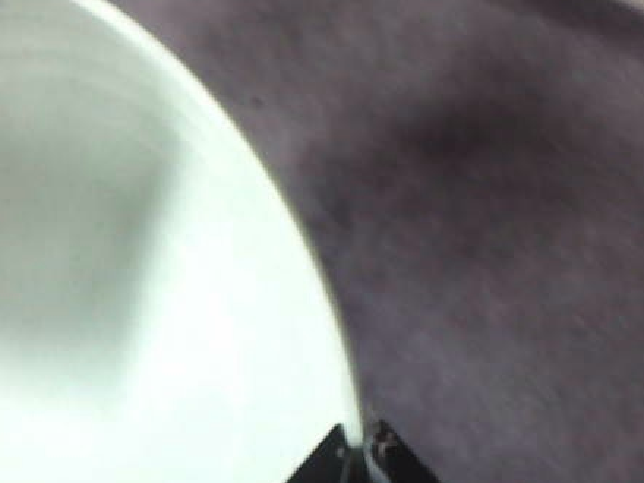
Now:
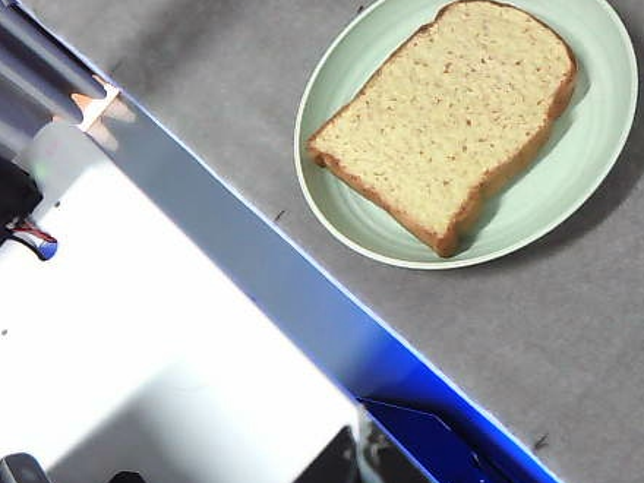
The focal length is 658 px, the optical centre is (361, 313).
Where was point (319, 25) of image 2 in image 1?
hidden
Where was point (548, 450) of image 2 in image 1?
out of view
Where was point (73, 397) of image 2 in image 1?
out of view
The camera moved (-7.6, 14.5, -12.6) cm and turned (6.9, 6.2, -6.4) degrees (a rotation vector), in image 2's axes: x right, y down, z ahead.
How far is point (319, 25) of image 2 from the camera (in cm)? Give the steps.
Same point in image 1: hidden, so can't triangulate
Estimated depth ≈ 47.2 cm
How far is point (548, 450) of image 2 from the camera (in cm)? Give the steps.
Same point in image 1: out of view, so can't triangulate
Estimated depth ≈ 33.1 cm
